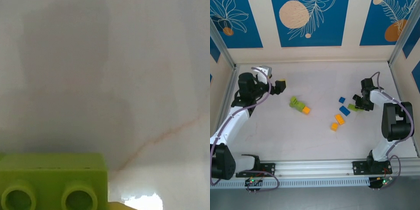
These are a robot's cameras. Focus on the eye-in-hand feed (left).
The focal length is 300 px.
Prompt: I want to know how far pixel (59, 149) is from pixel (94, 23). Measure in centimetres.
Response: 4.5 centimetres

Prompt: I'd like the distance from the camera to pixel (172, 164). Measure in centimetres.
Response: 11.5 centimetres

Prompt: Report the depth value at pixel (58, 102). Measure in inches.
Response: 4.1 inches

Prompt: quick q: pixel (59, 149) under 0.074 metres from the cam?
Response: Nope

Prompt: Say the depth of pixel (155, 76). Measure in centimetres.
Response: 10.7 centimetres

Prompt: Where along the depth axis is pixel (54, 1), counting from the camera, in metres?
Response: 0.097 metres

